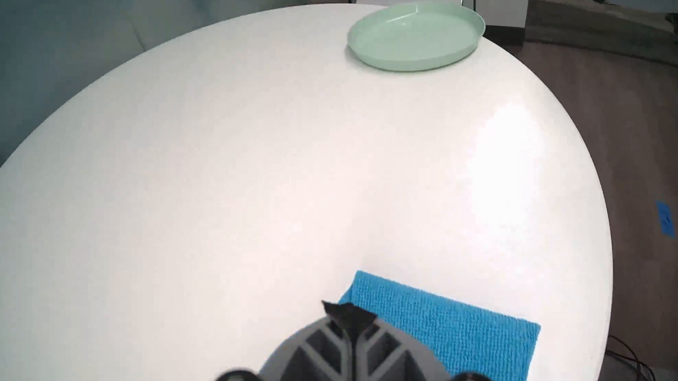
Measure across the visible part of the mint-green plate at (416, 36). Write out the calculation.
True span ≈ 18.2 cm
Opposite edges: (348, 43), (484, 30)
Apparent span = √((484 - 348)² + (43 - 30)²) = 137 px
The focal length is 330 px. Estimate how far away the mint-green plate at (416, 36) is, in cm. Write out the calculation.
Distance = focal length × true span / apparent span = 330 × 18.2 / 137 = 43.8 cm
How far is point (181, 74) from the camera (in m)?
0.517
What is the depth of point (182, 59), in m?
0.557
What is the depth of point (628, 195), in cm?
109.8
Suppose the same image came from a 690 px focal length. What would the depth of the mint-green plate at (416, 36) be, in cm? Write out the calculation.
Distance = focal length × true span / apparent span = 690 × 18.2 / 137 = 91.7 cm
